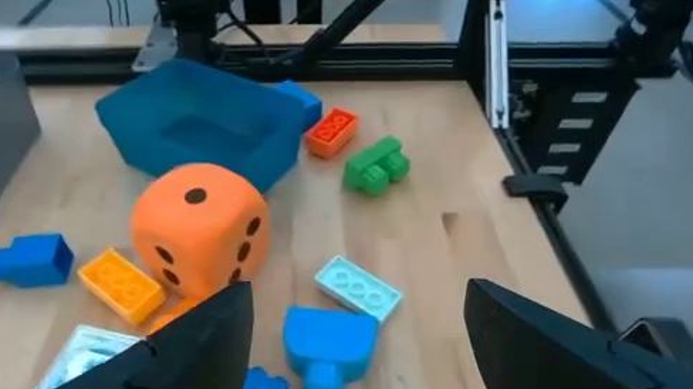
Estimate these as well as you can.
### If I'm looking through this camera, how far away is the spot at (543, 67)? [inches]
About 25.1 in.

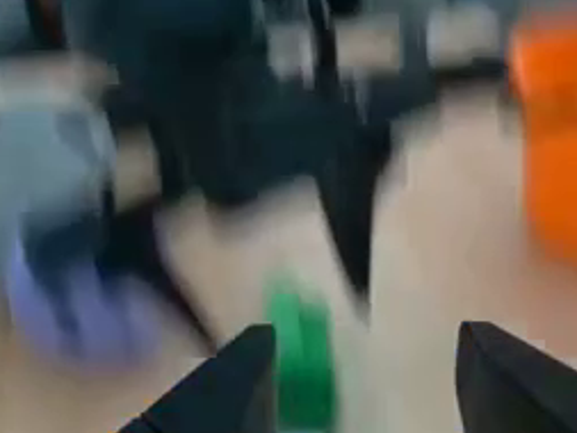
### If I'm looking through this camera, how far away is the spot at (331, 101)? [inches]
About 9.8 in.

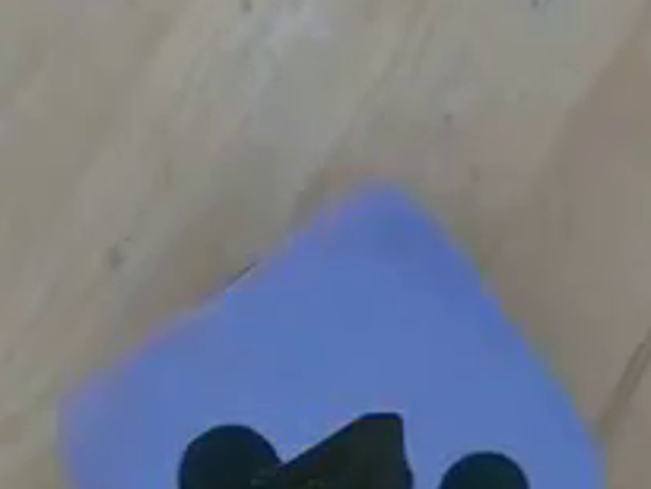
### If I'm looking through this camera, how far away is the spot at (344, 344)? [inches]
About 6.9 in.

